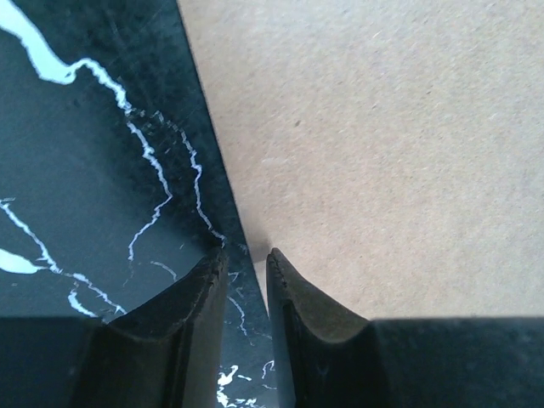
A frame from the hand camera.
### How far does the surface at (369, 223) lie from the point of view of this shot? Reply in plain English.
Roughly 160 mm from the viewpoint.

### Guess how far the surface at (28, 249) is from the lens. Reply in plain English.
Maybe 120 mm.

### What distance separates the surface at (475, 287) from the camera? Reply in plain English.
I'd say 222 mm.

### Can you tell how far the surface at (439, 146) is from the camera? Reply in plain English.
About 144 mm.

